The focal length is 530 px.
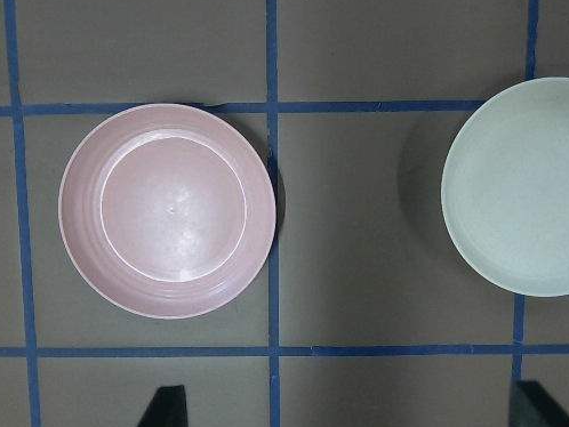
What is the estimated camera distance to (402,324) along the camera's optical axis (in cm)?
52.7

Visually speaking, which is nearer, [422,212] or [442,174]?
[442,174]

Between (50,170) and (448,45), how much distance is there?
1.311 ft

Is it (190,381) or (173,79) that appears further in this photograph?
(190,381)

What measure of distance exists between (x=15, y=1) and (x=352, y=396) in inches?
19.81

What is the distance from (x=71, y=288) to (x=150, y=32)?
0.860 feet

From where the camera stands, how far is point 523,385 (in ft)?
0.460

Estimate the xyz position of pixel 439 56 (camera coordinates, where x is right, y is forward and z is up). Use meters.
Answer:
(0.146, 0.493, 0.148)

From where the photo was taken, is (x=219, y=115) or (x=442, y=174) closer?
(x=442, y=174)

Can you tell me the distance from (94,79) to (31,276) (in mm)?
205

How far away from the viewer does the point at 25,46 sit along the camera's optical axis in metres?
0.507

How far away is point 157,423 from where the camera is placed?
0.128m

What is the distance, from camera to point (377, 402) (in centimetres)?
53.9

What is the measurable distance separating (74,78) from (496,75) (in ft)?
1.312

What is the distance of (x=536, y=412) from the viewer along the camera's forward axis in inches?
5.10

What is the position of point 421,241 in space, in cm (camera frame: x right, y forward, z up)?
(13.4, 51.6, -2.7)

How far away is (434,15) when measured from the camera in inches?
19.21

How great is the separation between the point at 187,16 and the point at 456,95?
0.865ft

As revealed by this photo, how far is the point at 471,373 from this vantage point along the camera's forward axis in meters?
0.531

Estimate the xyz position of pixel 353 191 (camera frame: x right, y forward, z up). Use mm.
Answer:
(67, 513, 22)

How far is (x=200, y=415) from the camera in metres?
0.549

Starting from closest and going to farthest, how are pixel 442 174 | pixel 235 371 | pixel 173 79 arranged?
pixel 442 174 → pixel 173 79 → pixel 235 371

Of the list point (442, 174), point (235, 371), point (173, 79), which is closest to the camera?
point (442, 174)
